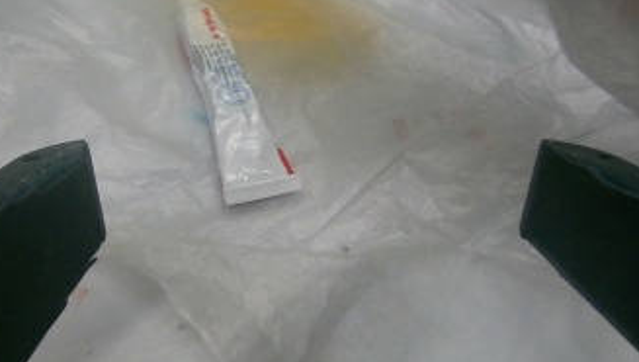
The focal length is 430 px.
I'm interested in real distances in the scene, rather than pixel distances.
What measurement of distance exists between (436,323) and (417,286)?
16mm

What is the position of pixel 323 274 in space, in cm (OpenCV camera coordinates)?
(0.1, 3.8, 17.1)

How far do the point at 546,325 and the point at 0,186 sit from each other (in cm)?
19.5

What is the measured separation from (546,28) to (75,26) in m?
0.290

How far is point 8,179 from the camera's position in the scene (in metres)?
0.063

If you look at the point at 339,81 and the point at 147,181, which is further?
the point at 339,81

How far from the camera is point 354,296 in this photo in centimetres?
16.9

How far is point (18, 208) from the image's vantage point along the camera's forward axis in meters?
0.058

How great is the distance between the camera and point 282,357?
0.149m

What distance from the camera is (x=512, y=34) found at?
0.942ft

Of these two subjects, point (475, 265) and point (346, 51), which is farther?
point (346, 51)

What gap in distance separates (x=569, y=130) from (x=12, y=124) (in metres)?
0.274

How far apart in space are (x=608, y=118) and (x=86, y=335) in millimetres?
275

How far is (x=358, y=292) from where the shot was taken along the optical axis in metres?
0.171

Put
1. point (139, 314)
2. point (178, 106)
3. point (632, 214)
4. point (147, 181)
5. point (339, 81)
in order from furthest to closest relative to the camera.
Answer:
point (339, 81) → point (178, 106) → point (147, 181) → point (139, 314) → point (632, 214)

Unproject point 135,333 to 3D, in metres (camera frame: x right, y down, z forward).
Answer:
(-0.063, 0.052, 0.141)

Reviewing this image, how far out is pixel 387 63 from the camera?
25.1 centimetres

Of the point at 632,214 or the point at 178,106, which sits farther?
the point at 178,106

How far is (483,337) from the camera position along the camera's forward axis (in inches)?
6.77

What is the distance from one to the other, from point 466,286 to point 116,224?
0.145 metres

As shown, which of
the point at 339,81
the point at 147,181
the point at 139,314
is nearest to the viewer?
the point at 139,314

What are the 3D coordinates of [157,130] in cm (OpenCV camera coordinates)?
(-7.3, -2.3, 18.7)

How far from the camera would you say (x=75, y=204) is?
7.0cm
